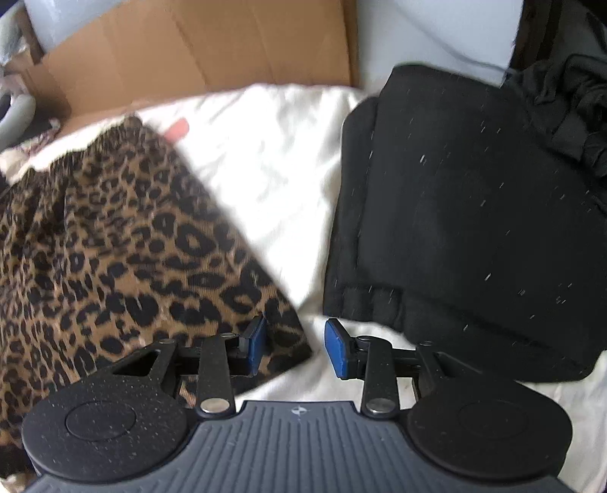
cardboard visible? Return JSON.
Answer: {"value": true}
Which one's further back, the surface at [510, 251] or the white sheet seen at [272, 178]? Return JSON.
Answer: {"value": "white sheet seen at [272, 178]"}
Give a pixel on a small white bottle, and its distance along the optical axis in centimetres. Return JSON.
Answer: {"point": null, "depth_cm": null}
